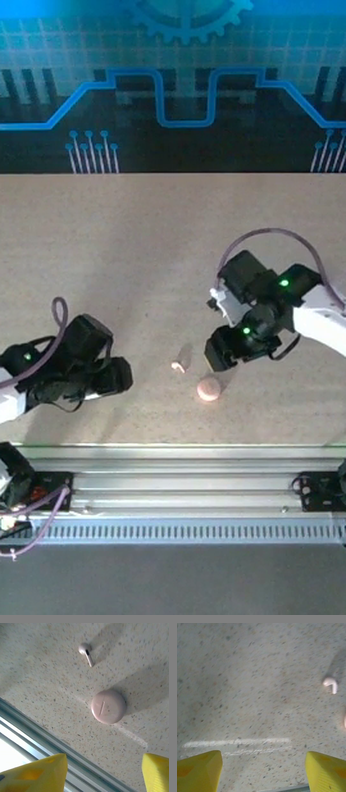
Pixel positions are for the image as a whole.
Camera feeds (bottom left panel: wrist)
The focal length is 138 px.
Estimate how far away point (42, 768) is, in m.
0.07
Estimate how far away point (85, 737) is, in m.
0.24
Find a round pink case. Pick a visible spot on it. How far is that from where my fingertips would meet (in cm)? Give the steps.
Where the fingertips would meet: pixel (104, 760), depth ≈ 9.3 cm
Round pink case: pixel (108, 707), depth ≈ 18.7 cm
Forward = object depth - fingertip depth = 18.7 - 9.3 = 9.4 cm
Right of the fingertips ≈ 0.7 cm
Down from the fingertips ≈ -3.7 cm
Distance = √(forward² + right² + down²) = √(9.4² + 0.7² + (-3.7)²) = 10.1 cm
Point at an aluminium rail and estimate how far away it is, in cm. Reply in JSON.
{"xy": [42, 742], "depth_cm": 27.7}
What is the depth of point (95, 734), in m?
0.23
